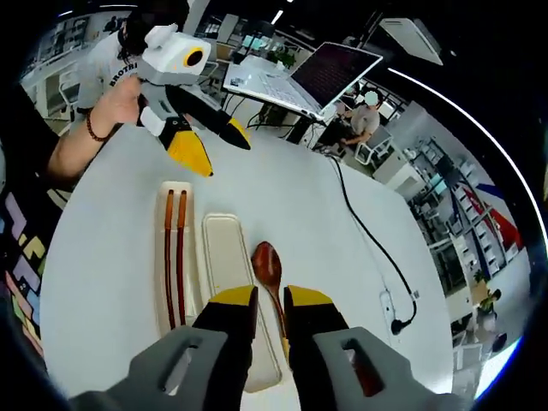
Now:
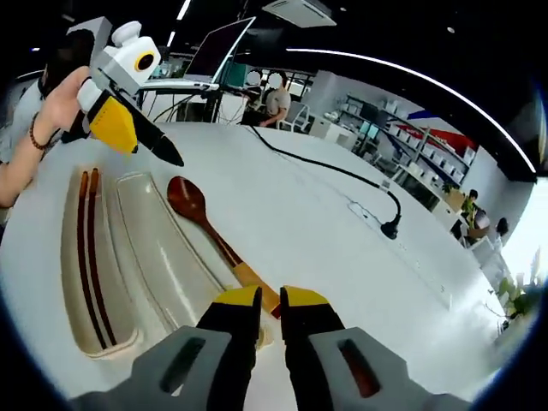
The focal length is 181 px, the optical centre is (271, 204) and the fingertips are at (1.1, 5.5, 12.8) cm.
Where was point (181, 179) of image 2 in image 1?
[269, 248]
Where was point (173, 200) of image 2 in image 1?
[257, 265]
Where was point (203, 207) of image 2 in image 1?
[278, 279]
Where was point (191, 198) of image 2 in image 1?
[272, 268]
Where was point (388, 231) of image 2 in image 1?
[395, 328]
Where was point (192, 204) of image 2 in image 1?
[271, 274]
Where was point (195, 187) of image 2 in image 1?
[277, 258]
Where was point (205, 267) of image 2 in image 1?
[265, 330]
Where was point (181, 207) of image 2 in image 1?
[261, 274]
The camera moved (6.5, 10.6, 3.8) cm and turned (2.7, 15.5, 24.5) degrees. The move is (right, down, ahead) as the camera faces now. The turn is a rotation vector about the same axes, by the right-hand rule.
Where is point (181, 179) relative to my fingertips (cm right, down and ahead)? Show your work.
Same point in image 1: (269, 248)
Lens distortion: small
Corrected for the turn = (269, 248) rotated by (-2.7, -15.5, -24.5) degrees = (241, 266)
Parallax in y = 266 - 179 = 87 px
Pixels from centre = 266 - 204 = 62 px
Depth = (focal length * move down - pixels from centre * move ahead) / parallax = (181 * 10.6 - 62 * 3.8) / 87 = (1918.6 - 235.6) / 87 = 1683 / 87 = 19.3 cm
Right of the camera ≈ -10.6 cm
Down from the camera ≈ -3.0 cm
Offset = (right, down, depth) - fingertips = (-10.6, -3.0, 19.3) - (1.1, 5.5, 12.8) = (-11.7, -8.5, 6.5) cm
Between the fingers? no
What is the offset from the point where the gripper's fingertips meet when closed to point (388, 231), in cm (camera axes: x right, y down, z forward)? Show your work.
Same point in image 1: (395, 328)
Lens distortion: too large to triangulate
Depth by eye ≈ 26.6 cm
Right of the camera ≈ 20.4 cm
Down from the camera ≈ 4.7 cm
Offset = (right, down, depth) - fingertips = (20.4, 4.7, 26.6) - (1.1, 5.5, 12.8) = (19.3, -0.8, 13.8) cm
Between the fingers? no
